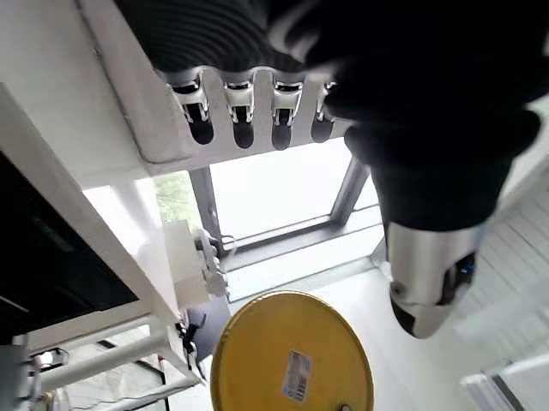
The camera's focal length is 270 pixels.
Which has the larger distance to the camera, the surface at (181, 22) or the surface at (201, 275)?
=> Looks like the surface at (201, 275).
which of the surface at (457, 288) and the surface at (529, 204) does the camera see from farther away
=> I think the surface at (529, 204).
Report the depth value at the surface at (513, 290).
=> It's roughly 188.8 cm from the lens.
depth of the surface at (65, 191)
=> 28.2 cm, roughly.
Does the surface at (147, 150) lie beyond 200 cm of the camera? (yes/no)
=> No.
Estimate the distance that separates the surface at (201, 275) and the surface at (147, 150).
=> I'd say 43.2 cm.
